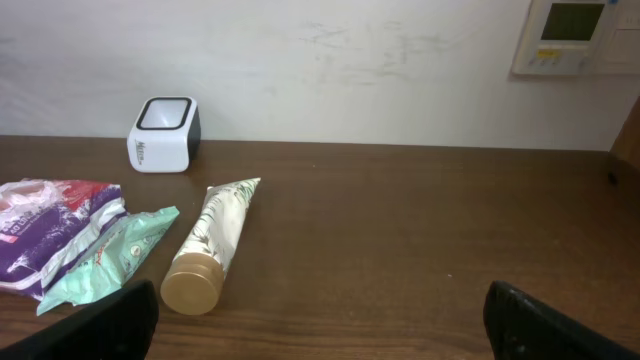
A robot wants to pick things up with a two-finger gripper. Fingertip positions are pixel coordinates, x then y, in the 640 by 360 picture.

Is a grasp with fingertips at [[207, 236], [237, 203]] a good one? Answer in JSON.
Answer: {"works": false, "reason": "too_narrow"}

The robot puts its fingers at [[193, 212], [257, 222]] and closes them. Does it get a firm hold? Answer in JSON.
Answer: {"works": true}

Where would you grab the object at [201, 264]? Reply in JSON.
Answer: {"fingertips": [[183, 232], [255, 238]]}

